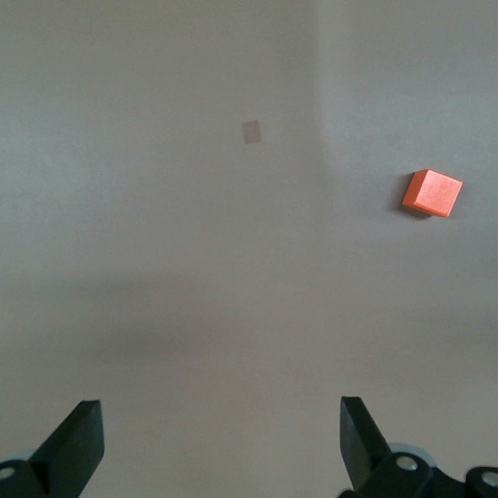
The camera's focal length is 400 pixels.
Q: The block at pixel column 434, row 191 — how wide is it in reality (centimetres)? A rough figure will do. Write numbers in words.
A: Six centimetres.
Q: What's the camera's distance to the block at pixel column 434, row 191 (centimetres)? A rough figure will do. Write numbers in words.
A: Fifty-two centimetres.
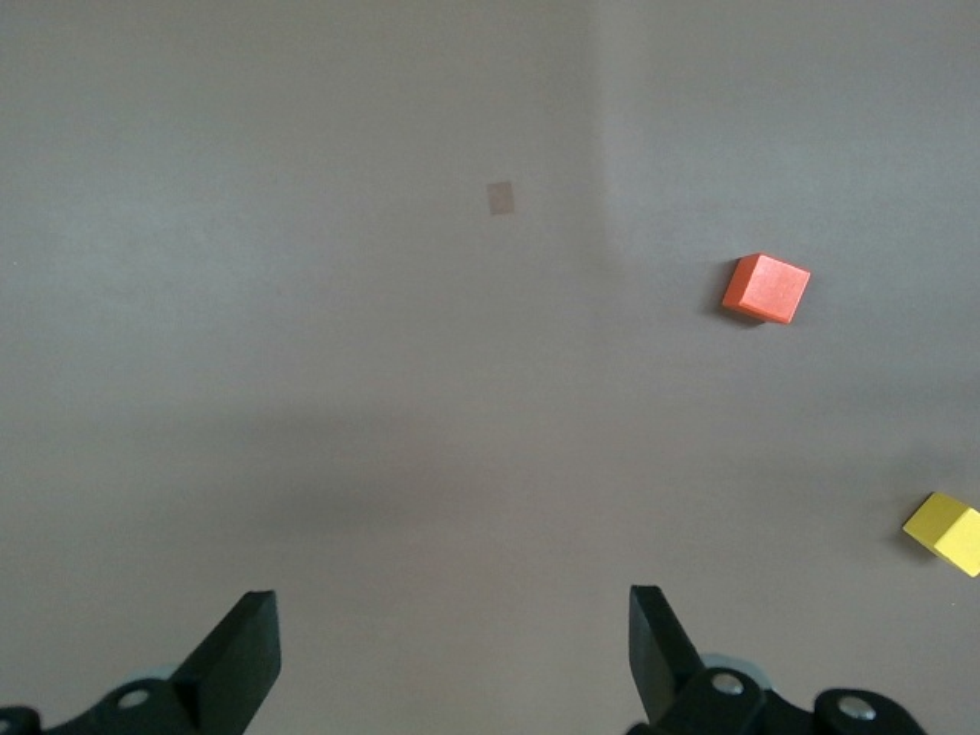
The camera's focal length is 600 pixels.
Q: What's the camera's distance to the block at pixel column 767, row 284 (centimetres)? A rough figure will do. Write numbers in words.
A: Fifty-two centimetres.
